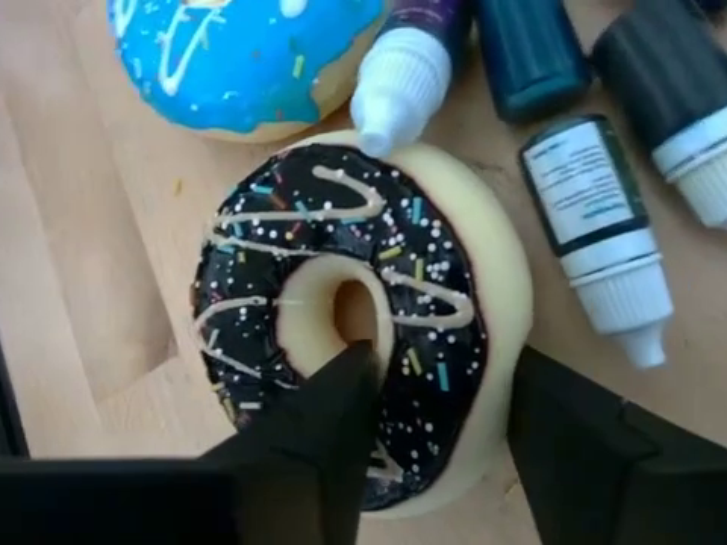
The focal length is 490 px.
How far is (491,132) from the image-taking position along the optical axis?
0.11 m

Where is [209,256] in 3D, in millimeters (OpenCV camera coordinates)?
(-34, -3, 109)

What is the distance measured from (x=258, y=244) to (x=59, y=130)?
0.14 meters

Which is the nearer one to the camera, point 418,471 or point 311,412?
point 311,412

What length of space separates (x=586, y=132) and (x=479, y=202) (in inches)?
0.93

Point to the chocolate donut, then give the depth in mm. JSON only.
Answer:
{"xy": [353, 309], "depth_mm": 110}

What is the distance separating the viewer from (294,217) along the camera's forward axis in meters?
0.10

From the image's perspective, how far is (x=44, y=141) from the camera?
20.2 cm

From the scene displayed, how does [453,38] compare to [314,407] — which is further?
[453,38]

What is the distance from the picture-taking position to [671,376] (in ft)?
0.32

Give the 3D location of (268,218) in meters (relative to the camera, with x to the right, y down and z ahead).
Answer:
(-0.019, -0.011, 0.102)

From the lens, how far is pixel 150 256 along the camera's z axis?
172 millimetres

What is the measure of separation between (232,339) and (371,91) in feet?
0.19

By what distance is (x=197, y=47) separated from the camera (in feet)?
0.38

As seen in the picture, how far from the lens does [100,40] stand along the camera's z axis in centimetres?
18.5

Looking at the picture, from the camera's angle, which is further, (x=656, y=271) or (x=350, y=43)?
(x=350, y=43)

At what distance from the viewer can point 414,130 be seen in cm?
9.4

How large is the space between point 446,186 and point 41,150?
0.613 feet
